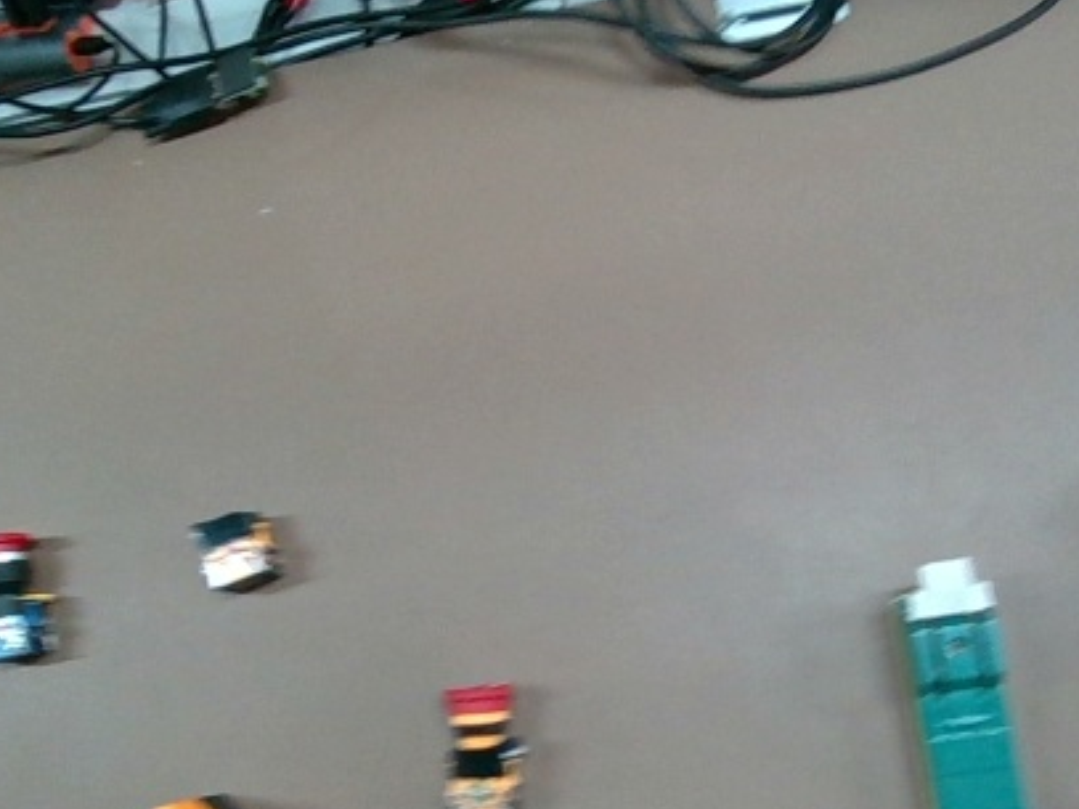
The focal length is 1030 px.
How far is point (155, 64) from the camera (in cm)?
68.3
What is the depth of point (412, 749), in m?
0.594
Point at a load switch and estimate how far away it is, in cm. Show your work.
Location: (958, 709)
Edge pixels: (913, 704), (1004, 689)
Size in the image = sqrt((1004 - 913)^2 + (704 - 689)^2) = 92 px
Actual size ≈ 4.5 cm
Distance = focal length * actual size / size in the image = 1030 * 4.5 / 92 = 50.4 cm
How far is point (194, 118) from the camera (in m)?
0.681
